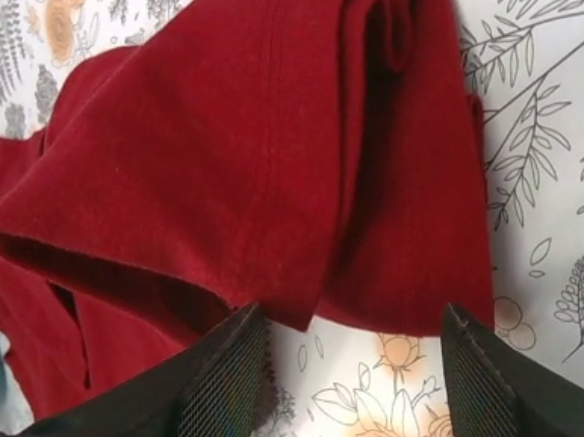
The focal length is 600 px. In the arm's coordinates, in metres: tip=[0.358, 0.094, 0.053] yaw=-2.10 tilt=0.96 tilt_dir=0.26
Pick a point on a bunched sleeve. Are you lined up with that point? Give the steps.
Bunched sleeve: at (327, 162)
Going straight down, the gripper lands at: (392, 303)
Error right in the image ≈ -0.011 m
Error up in the image ≈ 0.037 m
Image right, in the arm's axes = (cos(yaw), sin(yaw)) = (cos(-2.10), sin(-2.10)) = (-0.505, -0.863)
Image up, in the arm's axes = (-sin(yaw), cos(yaw)) = (0.863, -0.505)
Move = error right × image right + error up × image up = -0.011 × (-0.505, -0.863) + 0.037 × (0.863, -0.505) = (0.037, -0.009) m
Target = tip + move = (0.358, 0.094) + (0.037, -0.009) = (0.395, 0.085) m
Length of the move = √(0.037² + (-0.009)²) = 0.038 m
Lined up (within 0.02 m)? 0.038 ≥ 0.02, so no
